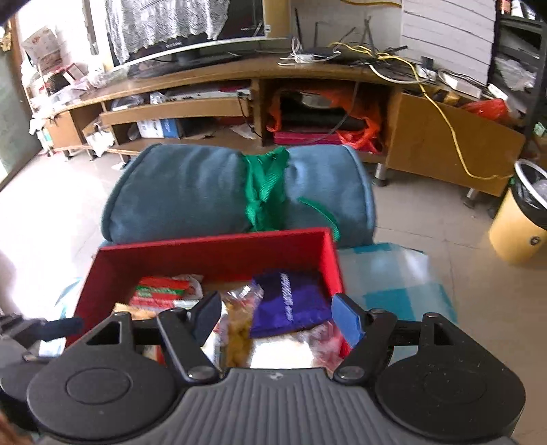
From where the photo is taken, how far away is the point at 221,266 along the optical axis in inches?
11.08

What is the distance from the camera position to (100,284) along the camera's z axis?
0.829 feet

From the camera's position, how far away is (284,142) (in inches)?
29.72

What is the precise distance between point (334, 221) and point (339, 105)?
57.9cm

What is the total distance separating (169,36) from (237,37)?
0.294 metres

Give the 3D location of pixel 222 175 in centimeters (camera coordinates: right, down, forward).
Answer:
(-7.2, -8.4, 33.0)

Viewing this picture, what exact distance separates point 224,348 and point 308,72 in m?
0.681

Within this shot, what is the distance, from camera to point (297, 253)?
27.2cm

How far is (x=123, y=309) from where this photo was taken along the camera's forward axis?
220mm

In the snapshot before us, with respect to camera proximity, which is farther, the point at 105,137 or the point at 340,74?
the point at 105,137

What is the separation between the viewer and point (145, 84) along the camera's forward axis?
0.703 metres

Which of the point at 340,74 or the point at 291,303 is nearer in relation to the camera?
the point at 291,303

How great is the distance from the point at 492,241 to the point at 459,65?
2.178 feet

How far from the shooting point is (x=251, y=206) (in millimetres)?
296

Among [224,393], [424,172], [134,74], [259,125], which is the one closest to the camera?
[224,393]

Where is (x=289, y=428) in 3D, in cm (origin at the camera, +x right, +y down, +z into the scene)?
(0.3, 3.7, 3.9)

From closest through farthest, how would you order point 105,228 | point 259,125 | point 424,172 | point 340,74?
point 105,228
point 340,74
point 424,172
point 259,125

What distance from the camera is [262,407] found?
45 millimetres

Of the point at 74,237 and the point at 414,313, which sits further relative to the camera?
the point at 74,237

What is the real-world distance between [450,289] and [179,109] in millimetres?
975

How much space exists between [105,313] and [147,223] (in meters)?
0.124

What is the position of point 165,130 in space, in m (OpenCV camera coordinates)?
(-0.440, -0.431, 0.889)

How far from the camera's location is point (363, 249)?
0.310 metres
